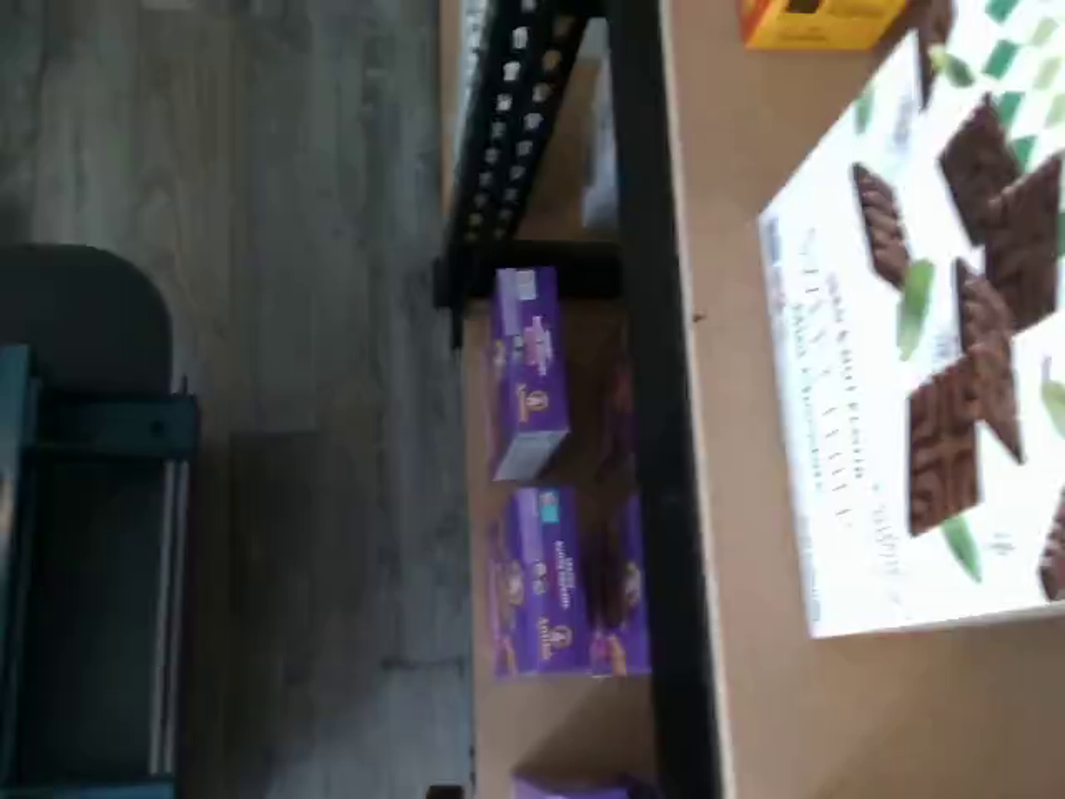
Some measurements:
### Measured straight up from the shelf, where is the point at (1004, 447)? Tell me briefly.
Its height is 11.2cm.

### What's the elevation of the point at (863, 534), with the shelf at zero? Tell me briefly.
It's 4.5cm up.

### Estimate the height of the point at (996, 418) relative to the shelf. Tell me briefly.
It's 11.1cm up.

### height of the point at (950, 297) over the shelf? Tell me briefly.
It's 10.3cm up.

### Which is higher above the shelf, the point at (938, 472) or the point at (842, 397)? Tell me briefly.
The point at (938, 472) is higher.

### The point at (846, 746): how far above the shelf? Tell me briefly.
Its height is 0.0cm.

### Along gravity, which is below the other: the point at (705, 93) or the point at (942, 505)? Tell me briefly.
The point at (705, 93) is lower.

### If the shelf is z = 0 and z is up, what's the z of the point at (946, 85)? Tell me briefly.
Its height is 11.2cm.

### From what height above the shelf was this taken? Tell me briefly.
The camera is at 29.8cm.

